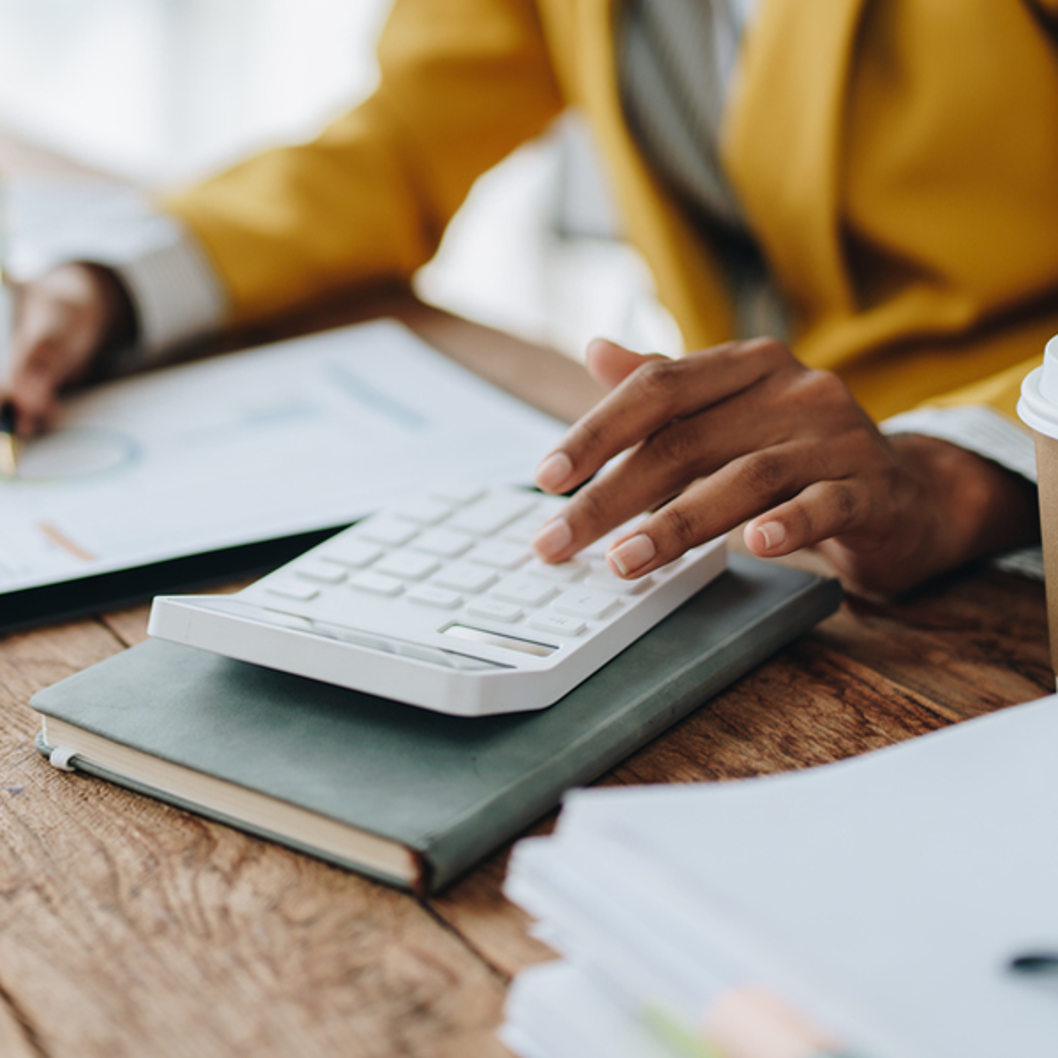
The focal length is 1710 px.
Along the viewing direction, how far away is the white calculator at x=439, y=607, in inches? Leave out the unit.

19.9

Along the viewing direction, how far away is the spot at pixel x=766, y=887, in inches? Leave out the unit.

13.6

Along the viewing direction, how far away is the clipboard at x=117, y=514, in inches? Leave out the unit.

25.8

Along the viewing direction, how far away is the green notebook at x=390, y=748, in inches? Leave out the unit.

17.8

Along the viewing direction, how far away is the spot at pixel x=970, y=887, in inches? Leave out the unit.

13.9

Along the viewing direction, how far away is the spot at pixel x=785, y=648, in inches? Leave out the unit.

21.4

